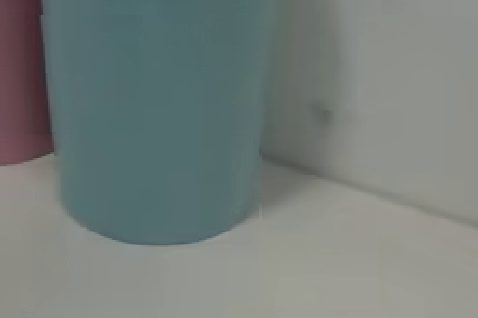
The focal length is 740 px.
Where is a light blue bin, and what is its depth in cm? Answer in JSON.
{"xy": [159, 12], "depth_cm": 41.0}
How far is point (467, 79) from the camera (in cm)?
50.1
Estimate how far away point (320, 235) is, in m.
0.521
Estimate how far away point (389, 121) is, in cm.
54.5
